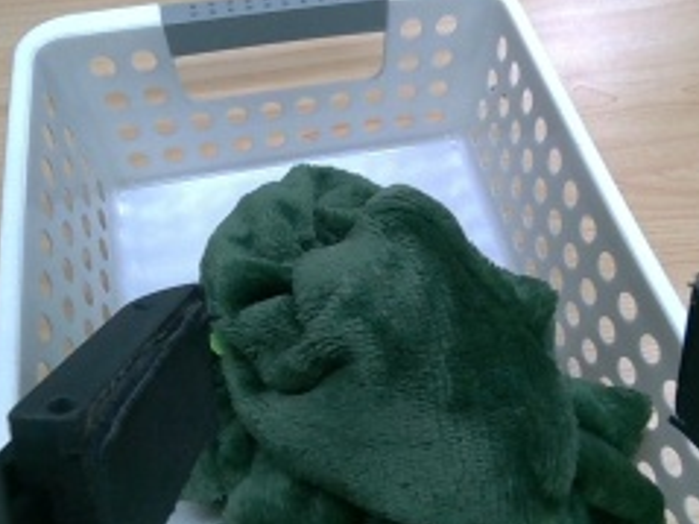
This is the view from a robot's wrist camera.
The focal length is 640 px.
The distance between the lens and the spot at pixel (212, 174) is 27.6 cm.
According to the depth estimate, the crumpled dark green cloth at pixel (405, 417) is 13.4 cm from the camera.
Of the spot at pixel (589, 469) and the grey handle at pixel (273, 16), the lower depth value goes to the spot at pixel (589, 469).
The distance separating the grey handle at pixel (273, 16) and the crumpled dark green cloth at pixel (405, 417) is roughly 15.5 cm.
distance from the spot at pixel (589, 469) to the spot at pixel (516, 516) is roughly 3.3 cm
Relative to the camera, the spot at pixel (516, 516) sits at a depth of 12.9 cm.
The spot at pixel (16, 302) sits 16.0 cm from the camera.
